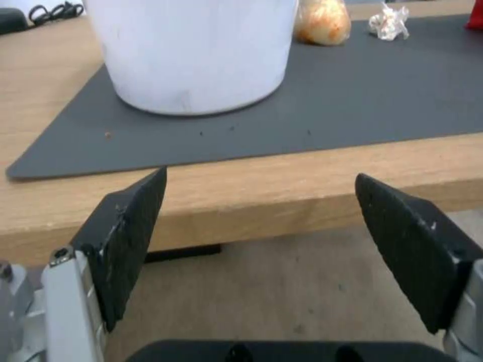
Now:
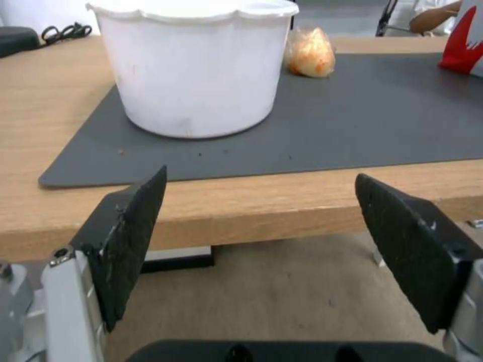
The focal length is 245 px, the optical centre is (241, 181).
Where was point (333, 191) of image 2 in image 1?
[365, 171]
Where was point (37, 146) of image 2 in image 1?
[12, 131]
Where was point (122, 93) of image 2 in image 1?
[109, 66]
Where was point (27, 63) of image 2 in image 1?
[12, 45]
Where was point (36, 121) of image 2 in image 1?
[14, 104]
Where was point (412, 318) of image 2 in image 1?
hidden
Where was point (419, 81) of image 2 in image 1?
[447, 44]
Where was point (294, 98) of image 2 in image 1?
[307, 67]
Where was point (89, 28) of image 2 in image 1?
[80, 7]
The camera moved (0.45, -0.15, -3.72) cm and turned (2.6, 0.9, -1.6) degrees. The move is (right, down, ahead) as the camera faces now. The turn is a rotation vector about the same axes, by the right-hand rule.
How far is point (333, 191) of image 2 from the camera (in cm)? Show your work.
Same point in image 1: (365, 171)
Lens distortion: small
Corrected for the turn = (365, 171) rotated by (-2.6, -0.9, 1.6) degrees = (360, 186)
Shift in x = 360 − 333 = 27 px
Pixels from centre = 360 − 241 = 119 px
Depth = (focal length × move right − pixels from centre × move ahead) ÷ shift = (245 × 0.45 − 119 × (-3.72)) ÷ 27 = (110.25 − (-442.68)) ÷ 27 = 552.93 ÷ 27 = 20.5 cm
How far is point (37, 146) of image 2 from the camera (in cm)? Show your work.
Same point in image 1: (12, 131)
Lens distortion: small, but non-square pixels can throw off triangulation
Estimated depth ≈ 25.2 cm
